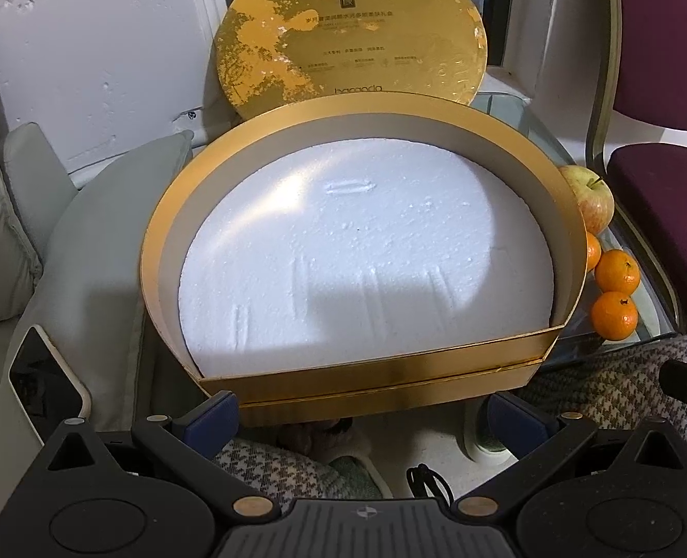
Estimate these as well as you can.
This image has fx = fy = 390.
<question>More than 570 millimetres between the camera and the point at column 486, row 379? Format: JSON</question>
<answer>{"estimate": false}</answer>
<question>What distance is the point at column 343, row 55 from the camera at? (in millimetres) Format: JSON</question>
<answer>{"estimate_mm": 434}</answer>
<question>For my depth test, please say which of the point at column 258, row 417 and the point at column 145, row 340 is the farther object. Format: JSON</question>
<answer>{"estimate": "point at column 145, row 340"}</answer>
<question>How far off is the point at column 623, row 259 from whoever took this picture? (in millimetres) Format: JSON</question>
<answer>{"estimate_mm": 284}</answer>
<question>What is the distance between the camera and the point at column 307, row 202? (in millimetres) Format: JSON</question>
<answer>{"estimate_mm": 390}</answer>
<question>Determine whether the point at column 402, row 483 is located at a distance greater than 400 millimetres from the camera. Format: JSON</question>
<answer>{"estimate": true}</answer>
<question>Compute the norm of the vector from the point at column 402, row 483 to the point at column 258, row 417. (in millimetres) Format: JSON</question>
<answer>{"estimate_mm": 470}</answer>
